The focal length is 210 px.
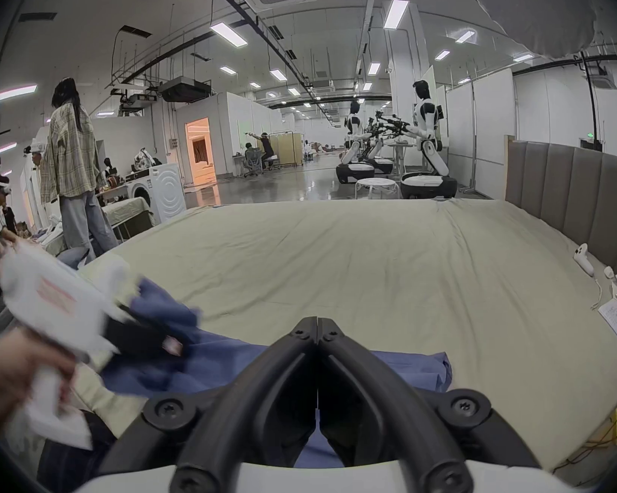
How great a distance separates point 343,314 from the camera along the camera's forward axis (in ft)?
1.177

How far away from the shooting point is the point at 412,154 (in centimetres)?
477.6

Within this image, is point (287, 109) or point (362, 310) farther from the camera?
point (287, 109)

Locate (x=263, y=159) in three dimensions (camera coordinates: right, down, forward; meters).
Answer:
(-1.614, -3.084, 7.123)

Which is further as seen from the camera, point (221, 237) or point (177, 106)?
point (177, 106)

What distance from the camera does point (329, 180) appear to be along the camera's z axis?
4.561m

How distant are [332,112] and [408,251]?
8273mm

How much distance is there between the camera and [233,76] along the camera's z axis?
6.657 metres

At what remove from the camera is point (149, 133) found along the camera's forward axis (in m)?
5.592

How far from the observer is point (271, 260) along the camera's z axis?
1.836 feet

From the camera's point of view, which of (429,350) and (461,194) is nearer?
(429,350)

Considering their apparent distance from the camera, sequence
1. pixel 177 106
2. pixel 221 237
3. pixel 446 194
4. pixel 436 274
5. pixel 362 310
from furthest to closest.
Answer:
pixel 177 106 → pixel 446 194 → pixel 221 237 → pixel 436 274 → pixel 362 310

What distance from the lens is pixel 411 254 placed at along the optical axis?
1.692ft

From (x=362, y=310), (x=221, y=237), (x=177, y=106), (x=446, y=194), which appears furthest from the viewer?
(x=177, y=106)

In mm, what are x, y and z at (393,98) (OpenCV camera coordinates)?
(2386, -4143, 4755)

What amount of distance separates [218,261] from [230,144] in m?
7.395

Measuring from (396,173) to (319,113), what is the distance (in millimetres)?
4480

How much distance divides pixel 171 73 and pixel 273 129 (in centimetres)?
470.5

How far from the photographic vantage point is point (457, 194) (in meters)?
2.698

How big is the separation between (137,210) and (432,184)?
10.387 ft

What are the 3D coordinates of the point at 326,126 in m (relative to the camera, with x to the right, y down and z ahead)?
(0.654, -4.530, 7.208)

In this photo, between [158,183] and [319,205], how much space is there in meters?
2.374

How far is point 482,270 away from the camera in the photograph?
39.5 cm
